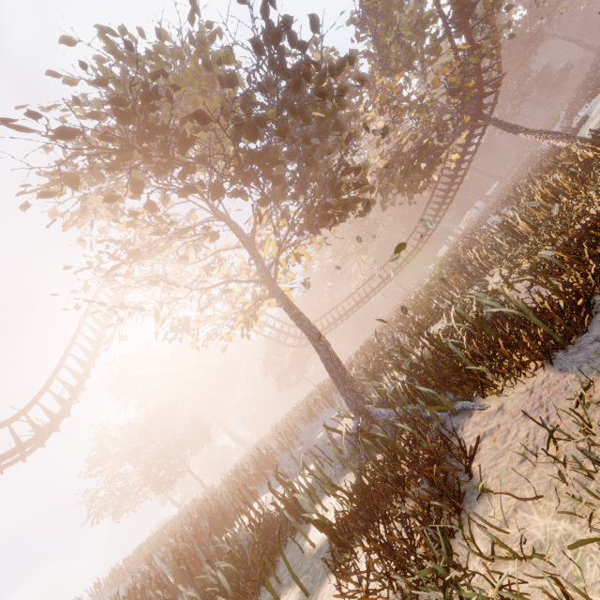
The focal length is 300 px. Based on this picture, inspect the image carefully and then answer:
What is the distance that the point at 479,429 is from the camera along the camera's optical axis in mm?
4203

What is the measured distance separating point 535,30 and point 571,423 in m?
75.7

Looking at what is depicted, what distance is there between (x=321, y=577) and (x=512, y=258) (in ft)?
38.1

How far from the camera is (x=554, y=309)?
16.3ft

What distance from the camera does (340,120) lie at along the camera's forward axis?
8.47 meters

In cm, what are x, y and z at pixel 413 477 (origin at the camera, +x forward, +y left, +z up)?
(453, -172, -268)

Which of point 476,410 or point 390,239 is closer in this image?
point 476,410

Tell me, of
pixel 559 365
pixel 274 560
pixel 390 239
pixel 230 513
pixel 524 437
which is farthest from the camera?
pixel 390 239

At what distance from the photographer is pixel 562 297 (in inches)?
180

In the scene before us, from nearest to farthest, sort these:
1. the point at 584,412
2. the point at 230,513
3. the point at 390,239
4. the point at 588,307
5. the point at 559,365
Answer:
the point at 584,412, the point at 559,365, the point at 588,307, the point at 230,513, the point at 390,239

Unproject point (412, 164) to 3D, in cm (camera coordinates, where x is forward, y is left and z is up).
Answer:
(2045, -764, 924)

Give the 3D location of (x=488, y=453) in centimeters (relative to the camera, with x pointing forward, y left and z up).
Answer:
(365, -230, -187)

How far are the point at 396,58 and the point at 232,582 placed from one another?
2512 centimetres

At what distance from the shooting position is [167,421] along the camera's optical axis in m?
34.8

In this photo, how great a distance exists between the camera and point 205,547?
8.22 meters

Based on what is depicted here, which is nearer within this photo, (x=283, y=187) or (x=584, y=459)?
(x=584, y=459)

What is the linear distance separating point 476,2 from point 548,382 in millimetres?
22339

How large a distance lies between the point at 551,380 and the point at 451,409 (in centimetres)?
171

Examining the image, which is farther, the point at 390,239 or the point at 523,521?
the point at 390,239

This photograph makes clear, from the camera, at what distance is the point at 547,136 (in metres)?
20.7

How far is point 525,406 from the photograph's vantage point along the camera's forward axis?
380 centimetres

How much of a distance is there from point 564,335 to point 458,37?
22466 mm

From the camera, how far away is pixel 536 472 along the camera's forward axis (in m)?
2.87
